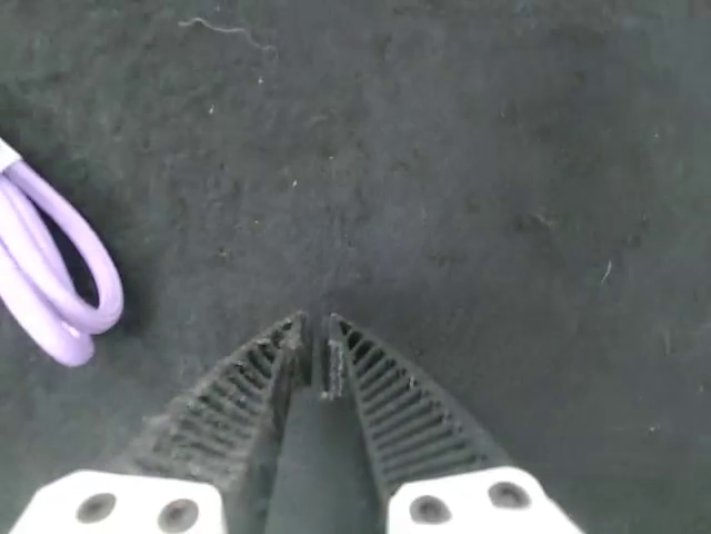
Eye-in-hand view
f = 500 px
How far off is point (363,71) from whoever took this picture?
Approximately 15.5 cm.
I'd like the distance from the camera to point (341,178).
Approximately 15.3 cm.
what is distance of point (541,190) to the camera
Approximately 15.8 cm.
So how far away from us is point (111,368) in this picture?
Approximately 14.3 cm.
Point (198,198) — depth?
Approximately 14.8 cm.
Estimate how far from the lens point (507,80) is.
Approximately 16.0 cm.
